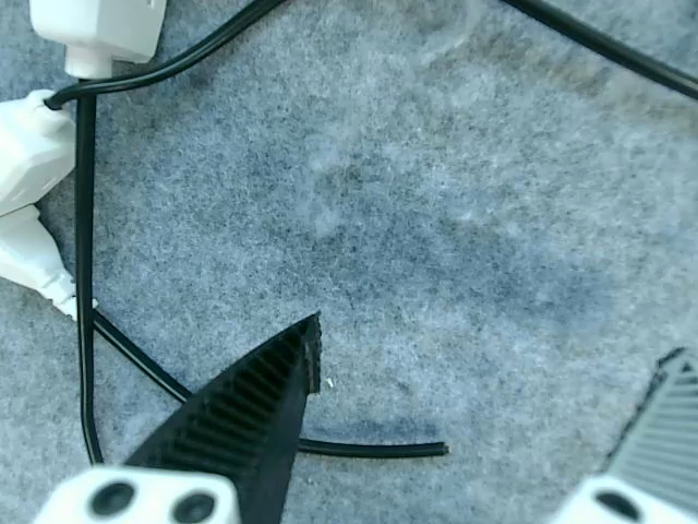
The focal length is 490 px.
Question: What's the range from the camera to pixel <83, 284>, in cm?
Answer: 16.9 centimetres.

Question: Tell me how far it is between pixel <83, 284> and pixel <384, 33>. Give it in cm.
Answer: 12.9 centimetres.

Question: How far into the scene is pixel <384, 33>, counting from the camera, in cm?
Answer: 14.9 centimetres.

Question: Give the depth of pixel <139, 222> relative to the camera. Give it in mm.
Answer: 175 millimetres.

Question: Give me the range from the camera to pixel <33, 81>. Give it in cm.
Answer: 17.8 centimetres.

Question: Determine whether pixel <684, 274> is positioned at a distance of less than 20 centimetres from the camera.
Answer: Yes.

